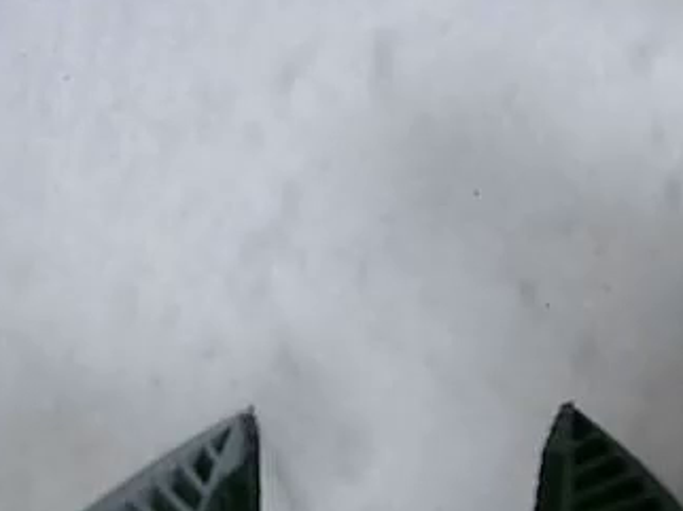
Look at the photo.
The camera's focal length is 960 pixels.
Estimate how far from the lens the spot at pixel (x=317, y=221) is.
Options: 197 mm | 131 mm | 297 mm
197 mm
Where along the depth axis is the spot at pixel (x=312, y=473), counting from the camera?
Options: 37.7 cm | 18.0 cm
18.0 cm
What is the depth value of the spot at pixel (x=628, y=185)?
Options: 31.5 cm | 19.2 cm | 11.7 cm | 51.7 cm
19.2 cm
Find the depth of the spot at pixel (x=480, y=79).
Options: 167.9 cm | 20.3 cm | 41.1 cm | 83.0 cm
20.3 cm
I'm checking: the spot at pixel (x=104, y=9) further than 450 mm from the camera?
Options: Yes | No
No
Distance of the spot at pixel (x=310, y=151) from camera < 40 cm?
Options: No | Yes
Yes
